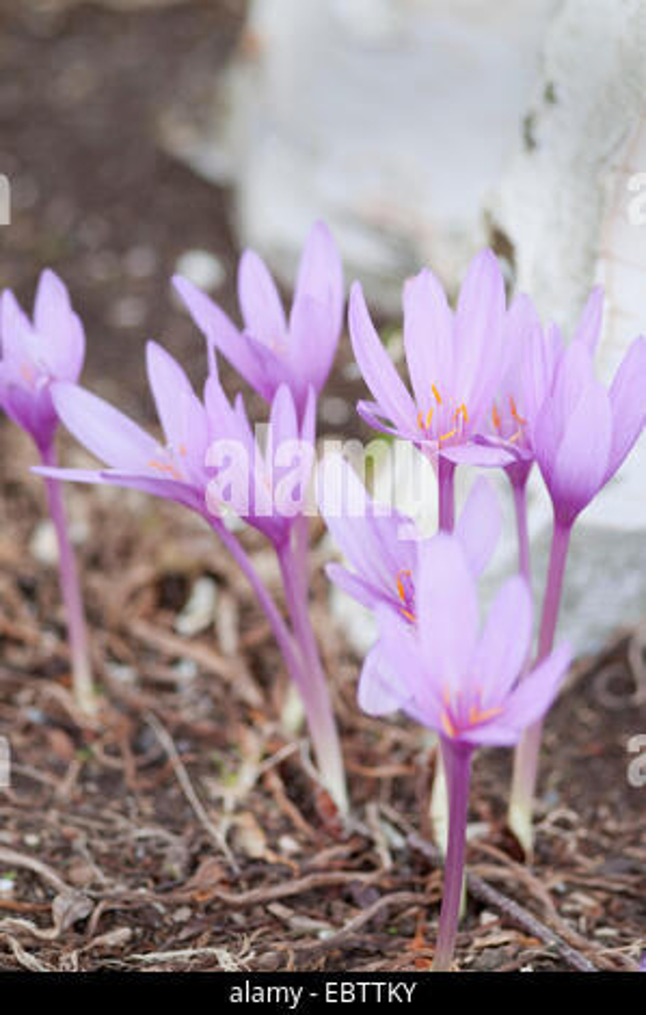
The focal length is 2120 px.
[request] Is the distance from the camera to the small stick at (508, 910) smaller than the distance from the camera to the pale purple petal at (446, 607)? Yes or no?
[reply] no
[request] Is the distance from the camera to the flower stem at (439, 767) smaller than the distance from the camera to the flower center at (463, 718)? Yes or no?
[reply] no
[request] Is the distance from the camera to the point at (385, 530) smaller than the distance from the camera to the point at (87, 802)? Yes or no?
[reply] yes
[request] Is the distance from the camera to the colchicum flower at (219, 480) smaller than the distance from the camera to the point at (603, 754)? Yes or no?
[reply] yes
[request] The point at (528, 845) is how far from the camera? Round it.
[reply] That's 25 in.
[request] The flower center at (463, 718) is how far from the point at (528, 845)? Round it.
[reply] Roughly 6 in.
